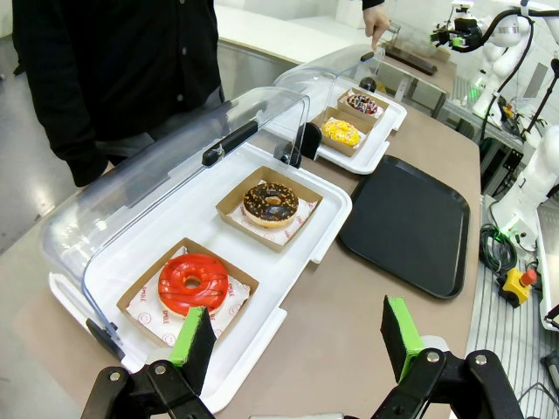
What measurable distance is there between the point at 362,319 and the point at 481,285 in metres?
0.469

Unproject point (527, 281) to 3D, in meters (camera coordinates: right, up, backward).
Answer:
(0.625, -0.143, -0.637)

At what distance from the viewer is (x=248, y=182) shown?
1.794ft

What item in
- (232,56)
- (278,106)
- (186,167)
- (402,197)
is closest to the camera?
(186,167)

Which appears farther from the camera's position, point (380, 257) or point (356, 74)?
point (356, 74)

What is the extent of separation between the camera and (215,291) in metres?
0.387

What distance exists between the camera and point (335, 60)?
743 mm

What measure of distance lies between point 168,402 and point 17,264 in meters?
0.505

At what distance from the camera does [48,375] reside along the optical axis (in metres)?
0.296

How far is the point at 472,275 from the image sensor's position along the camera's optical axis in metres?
0.544

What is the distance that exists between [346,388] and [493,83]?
149.0cm

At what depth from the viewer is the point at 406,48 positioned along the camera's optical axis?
1.729m

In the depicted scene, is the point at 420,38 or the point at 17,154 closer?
the point at 17,154

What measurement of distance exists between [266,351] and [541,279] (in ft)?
2.649

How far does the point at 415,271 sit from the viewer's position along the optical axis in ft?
1.715

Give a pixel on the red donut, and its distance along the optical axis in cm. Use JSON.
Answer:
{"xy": [193, 284], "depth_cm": 40.1}

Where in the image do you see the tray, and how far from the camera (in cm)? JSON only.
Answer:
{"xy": [407, 223], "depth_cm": 60.2}

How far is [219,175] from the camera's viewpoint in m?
0.584

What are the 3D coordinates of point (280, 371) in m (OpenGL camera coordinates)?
(-0.006, -0.186, -0.374)
